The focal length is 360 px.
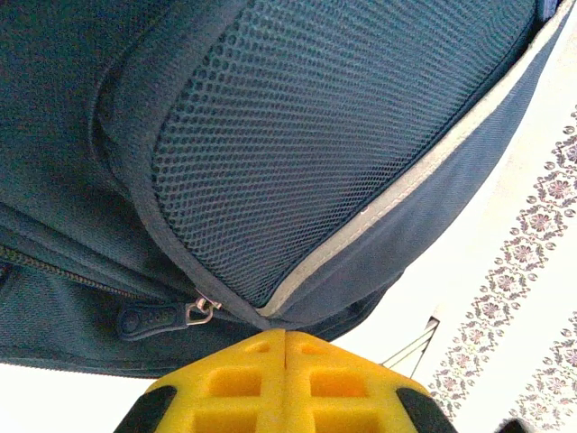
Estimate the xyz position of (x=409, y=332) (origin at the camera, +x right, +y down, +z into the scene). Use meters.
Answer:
(0.215, 0.191, 0.597)

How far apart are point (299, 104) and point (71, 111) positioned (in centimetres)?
5.7

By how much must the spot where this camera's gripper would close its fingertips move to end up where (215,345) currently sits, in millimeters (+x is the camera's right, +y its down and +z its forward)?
(-31, 22, 65)

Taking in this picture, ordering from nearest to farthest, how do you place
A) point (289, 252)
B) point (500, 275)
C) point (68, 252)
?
point (68, 252)
point (289, 252)
point (500, 275)

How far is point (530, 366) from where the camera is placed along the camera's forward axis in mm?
604

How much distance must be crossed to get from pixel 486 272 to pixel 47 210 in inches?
28.01

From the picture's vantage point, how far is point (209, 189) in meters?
0.095

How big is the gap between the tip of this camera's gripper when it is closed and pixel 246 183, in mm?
46

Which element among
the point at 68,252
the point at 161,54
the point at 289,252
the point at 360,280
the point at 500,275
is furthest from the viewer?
the point at 500,275

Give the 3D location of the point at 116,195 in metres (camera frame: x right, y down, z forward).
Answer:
(-0.046, -0.007, 0.098)

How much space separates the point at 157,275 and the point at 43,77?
0.063 m

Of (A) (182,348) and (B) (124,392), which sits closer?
(A) (182,348)

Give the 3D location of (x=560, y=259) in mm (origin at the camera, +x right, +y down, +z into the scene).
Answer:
(452, 65, 570)

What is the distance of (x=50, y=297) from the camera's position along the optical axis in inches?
4.24

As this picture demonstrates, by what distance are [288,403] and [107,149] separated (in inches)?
2.83

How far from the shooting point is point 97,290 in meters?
0.114

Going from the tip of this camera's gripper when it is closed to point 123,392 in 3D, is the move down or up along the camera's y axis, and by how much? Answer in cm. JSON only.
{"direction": "down", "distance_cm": 6.7}

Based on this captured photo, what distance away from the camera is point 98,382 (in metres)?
0.190

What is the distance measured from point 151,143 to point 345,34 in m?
0.059

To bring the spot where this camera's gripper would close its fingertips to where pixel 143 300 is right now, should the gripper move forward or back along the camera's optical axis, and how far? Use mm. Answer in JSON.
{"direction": "forward", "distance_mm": 29}

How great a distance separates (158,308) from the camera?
124 millimetres

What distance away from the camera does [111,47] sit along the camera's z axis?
79mm

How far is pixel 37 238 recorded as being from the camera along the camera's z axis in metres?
0.090

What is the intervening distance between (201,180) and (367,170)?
2.77 inches

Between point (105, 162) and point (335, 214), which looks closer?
point (105, 162)

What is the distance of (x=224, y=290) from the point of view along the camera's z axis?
0.383 ft

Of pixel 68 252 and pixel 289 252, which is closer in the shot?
pixel 68 252
